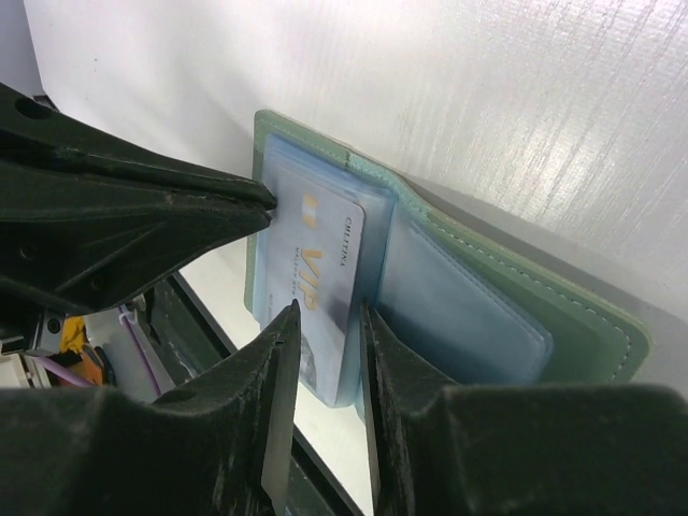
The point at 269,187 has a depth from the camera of 17.1 cm.
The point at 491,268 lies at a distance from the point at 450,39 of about 5.9 cm.
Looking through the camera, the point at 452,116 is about 11.2 cm away.
